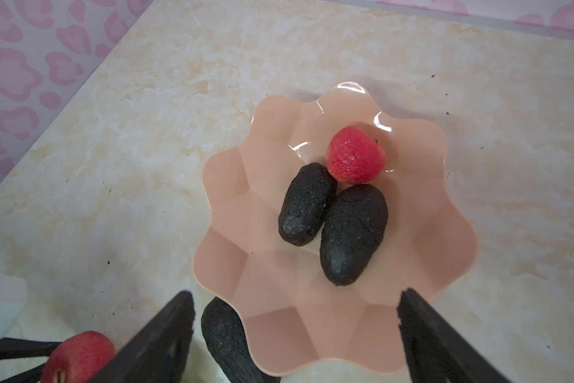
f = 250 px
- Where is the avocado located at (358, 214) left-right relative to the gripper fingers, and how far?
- right by 6.0 centimeters
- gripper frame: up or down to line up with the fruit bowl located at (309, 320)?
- down
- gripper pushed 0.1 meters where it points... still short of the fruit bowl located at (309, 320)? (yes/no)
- no
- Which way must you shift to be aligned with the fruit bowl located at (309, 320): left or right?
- right
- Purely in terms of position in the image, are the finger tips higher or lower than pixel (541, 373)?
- higher
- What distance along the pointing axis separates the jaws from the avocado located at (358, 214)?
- roughly 11.5 centimeters
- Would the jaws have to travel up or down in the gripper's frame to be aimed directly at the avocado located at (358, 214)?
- down
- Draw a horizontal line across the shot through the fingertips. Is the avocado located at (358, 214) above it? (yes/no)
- yes
